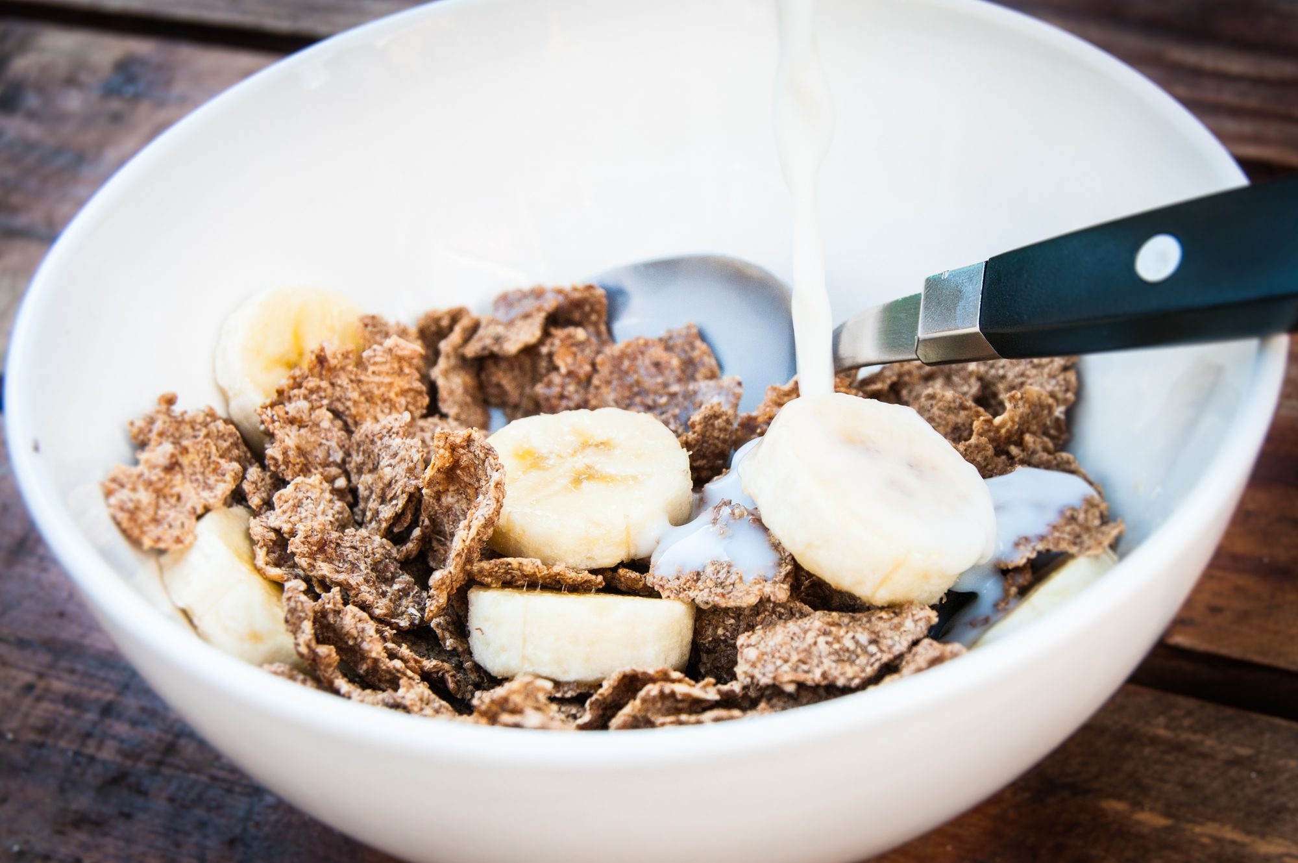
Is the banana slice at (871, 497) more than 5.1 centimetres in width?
no

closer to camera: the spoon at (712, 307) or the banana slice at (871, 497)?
the banana slice

